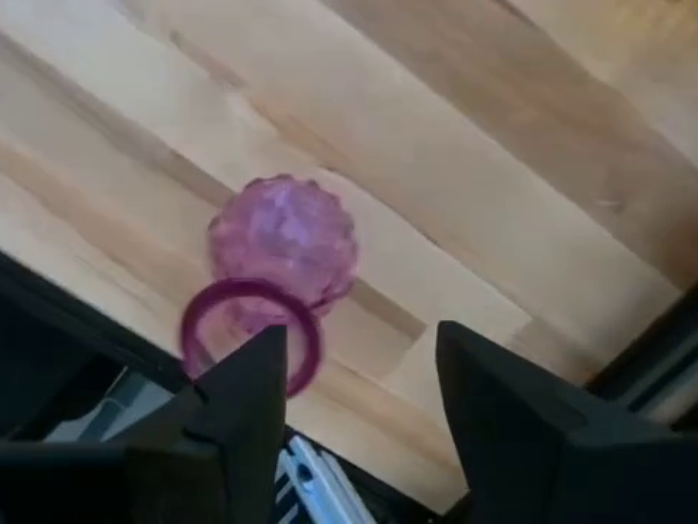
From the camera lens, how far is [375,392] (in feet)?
0.842

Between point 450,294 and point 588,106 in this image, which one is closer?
point 588,106

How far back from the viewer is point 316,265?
16.6cm

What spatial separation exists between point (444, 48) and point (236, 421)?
0.596ft

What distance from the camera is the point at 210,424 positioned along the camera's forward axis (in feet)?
0.198

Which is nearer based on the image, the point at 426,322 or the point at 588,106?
the point at 588,106

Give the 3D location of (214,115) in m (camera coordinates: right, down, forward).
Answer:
(-0.059, -0.065, 0.205)

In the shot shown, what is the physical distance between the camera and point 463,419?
0.298 ft

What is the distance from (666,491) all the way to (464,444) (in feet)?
0.155

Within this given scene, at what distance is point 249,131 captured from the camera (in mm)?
207

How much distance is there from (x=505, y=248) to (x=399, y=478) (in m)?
0.149

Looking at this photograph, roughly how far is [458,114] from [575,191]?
0.211 feet

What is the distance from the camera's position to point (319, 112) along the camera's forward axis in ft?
0.673

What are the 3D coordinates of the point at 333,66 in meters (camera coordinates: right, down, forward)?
(-0.007, -0.082, 0.199)

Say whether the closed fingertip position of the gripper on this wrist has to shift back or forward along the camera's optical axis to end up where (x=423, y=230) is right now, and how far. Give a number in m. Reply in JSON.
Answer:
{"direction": "forward", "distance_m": 0.115}

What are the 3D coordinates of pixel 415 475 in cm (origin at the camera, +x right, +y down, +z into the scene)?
(3.8, 12.4, 27.7)

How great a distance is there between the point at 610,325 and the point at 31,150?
0.291 m

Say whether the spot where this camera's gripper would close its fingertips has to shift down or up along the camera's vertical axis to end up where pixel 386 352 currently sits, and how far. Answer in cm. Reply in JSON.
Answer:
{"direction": "down", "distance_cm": 2.9}

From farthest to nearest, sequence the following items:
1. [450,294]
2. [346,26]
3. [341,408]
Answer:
1. [341,408]
2. [450,294]
3. [346,26]

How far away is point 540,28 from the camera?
195 millimetres

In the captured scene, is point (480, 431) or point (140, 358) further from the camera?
point (140, 358)

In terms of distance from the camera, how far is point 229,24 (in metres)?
0.192

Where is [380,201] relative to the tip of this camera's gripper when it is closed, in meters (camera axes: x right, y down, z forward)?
(0.011, -0.046, 0.110)

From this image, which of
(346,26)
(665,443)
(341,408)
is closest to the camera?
(665,443)

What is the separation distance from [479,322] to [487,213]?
0.185ft

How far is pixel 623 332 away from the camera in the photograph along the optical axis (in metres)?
0.245

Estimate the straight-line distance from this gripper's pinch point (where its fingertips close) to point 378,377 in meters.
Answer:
0.150
